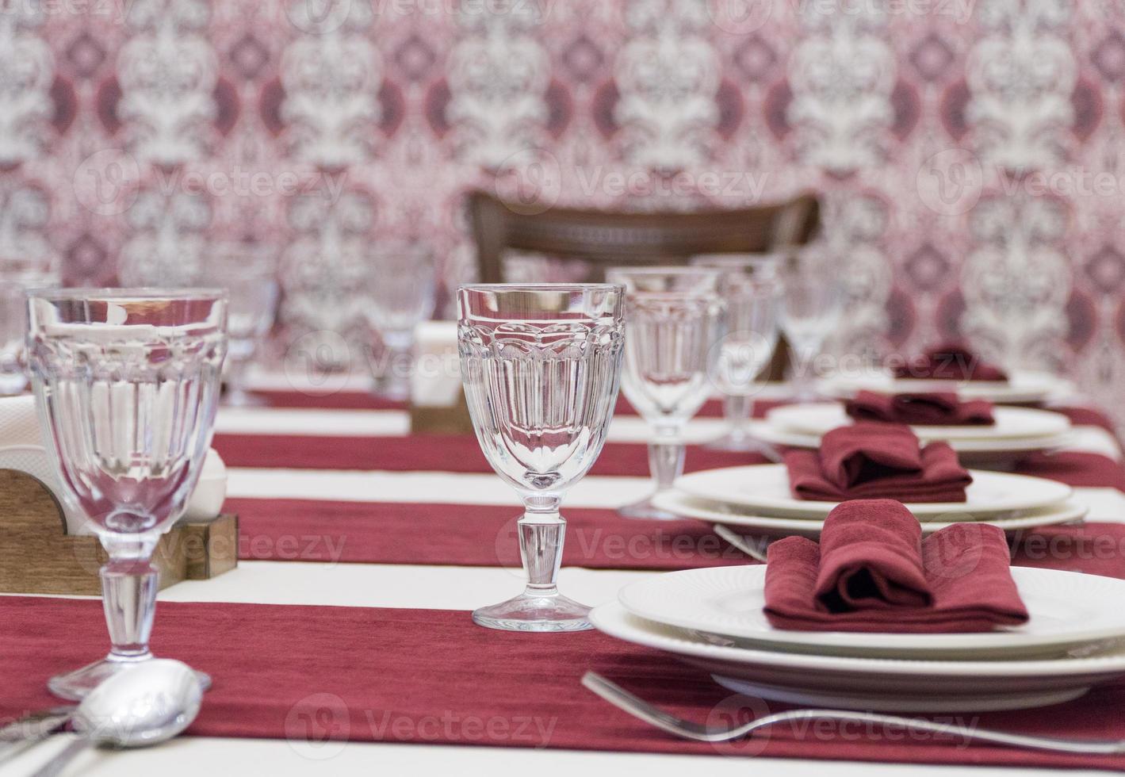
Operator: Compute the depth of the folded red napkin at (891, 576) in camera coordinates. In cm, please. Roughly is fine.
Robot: ~95 centimetres
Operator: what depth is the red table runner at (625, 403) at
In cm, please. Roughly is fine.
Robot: ~219 centimetres
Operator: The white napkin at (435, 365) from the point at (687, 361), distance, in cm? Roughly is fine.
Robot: ~48 centimetres
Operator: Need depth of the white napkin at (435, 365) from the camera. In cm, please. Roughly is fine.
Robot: ~184 centimetres
